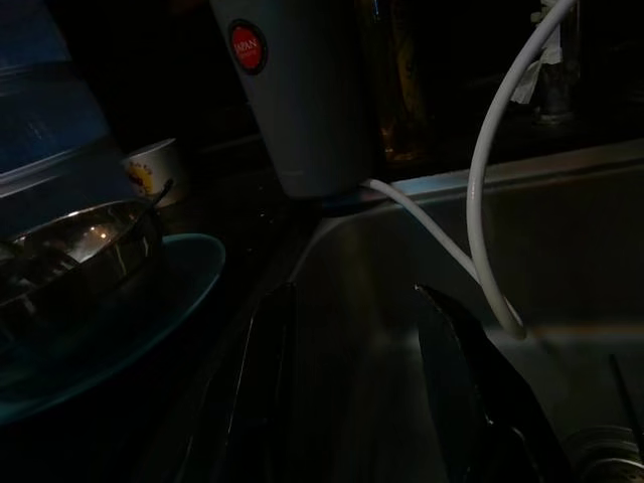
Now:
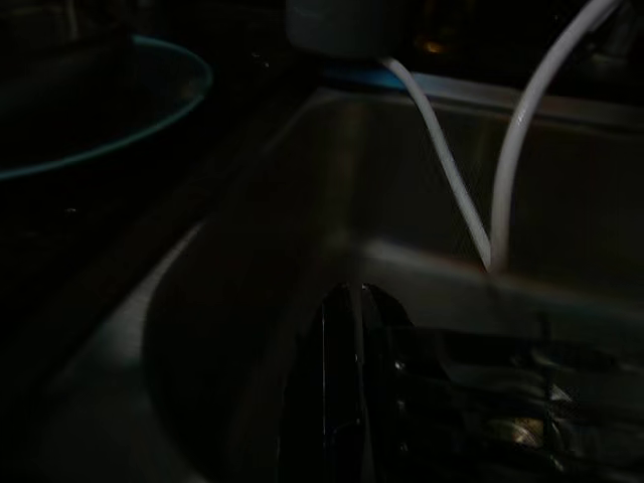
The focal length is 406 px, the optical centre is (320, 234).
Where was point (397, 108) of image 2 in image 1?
[388, 214]
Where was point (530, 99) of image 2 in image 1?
[473, 187]
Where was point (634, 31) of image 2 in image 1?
[563, 90]
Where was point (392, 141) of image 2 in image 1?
[396, 242]
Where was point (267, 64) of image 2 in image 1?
[271, 220]
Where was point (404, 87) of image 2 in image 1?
[387, 196]
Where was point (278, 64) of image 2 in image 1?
[279, 217]
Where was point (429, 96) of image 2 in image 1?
[411, 196]
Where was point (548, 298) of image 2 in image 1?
[611, 339]
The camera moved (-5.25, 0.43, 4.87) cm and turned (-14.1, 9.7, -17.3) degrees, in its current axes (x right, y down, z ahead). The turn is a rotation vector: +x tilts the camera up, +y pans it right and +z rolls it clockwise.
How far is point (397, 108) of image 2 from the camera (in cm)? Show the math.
In image 1: (388, 214)
Lens distortion: small
Corrected for the turn = (388, 214) rotated by (14.1, -9.7, 17.3) degrees = (339, 125)
Parallax in x = 339 - 397 = -58 px
Pixels from centre = 339 - 320 = 19 px
Depth = (focal length × move right - pixels from centre × move ahead) / parallax = (406 × (-5.25) - 19 × 4.87) / (-58) = (-2131.5 - 92.53) / (-58) = -2224.03 / (-58) = 38.3 cm
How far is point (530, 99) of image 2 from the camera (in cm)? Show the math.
In image 1: (473, 187)
Lens distortion: small
Corrected for the turn = (473, 187) rotated by (14.1, -9.7, 17.3) degrees = (426, 126)
Parallax in x = 426 - 530 = -104 px
Pixels from centre = 426 - 320 = 106 px
Depth = (focal length × move right - pixels from centre × move ahead) / parallax = (406 × (-5.25) - 106 × 4.87) / (-104) = (-2131.5 - 516.22) / (-104) = -2647.72 / (-104) = 25.5 cm
